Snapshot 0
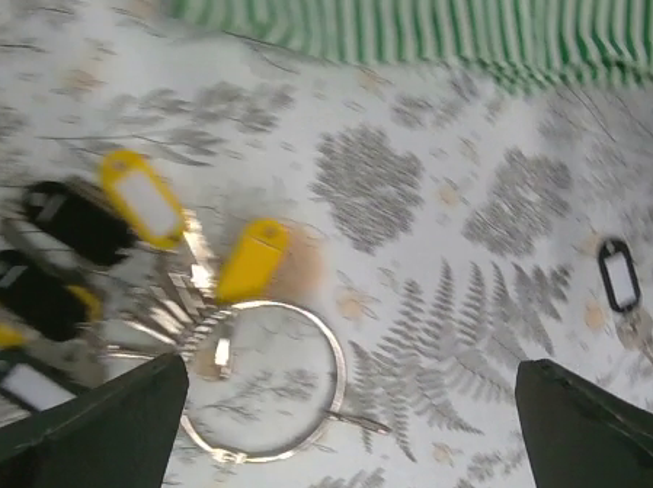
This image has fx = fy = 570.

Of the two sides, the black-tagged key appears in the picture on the left.
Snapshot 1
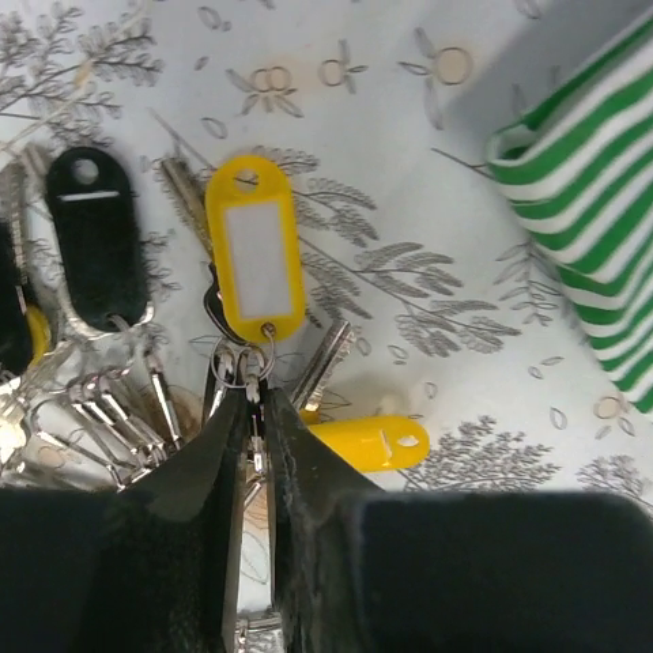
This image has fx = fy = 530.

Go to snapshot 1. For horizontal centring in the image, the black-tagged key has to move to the right.
